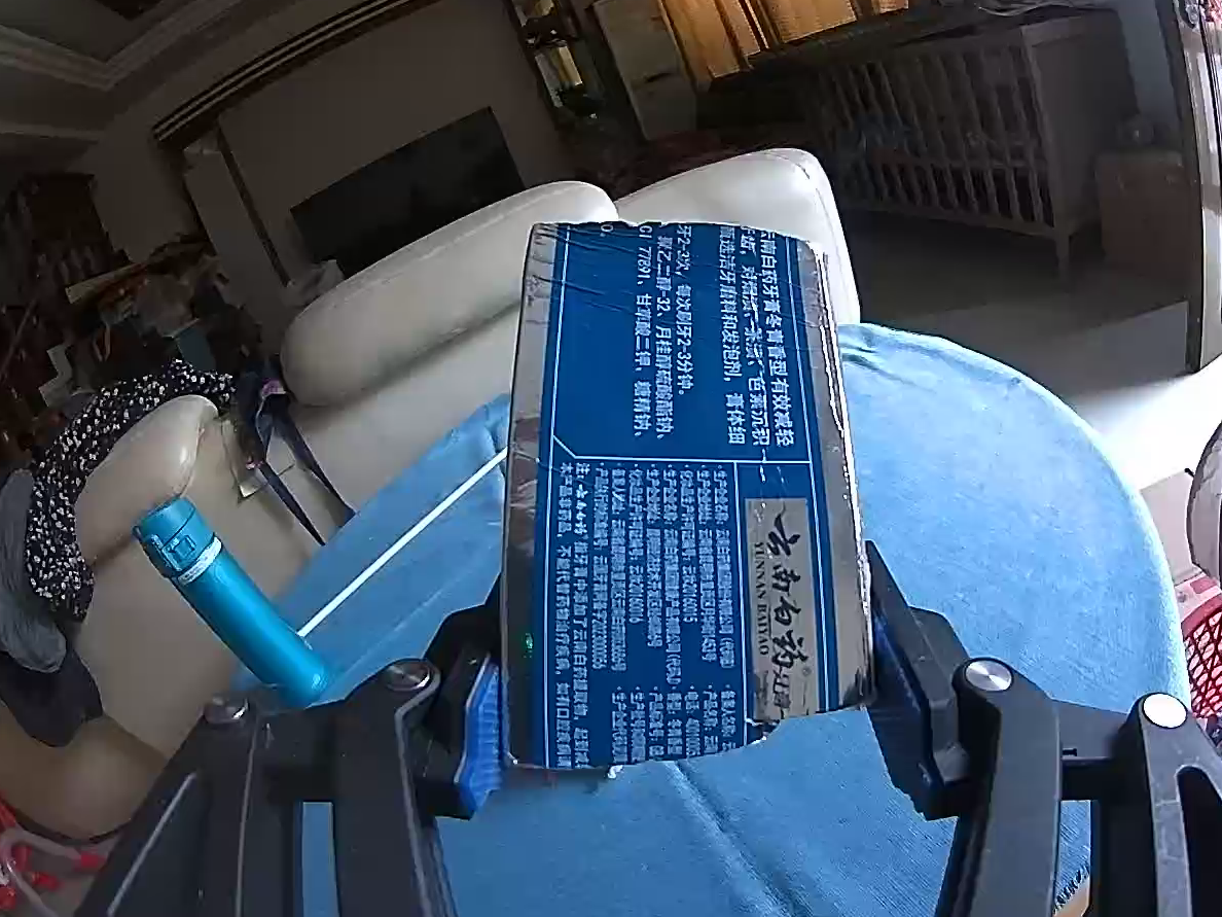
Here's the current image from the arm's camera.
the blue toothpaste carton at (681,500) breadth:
5.1cm
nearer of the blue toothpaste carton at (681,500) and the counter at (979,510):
the blue toothpaste carton
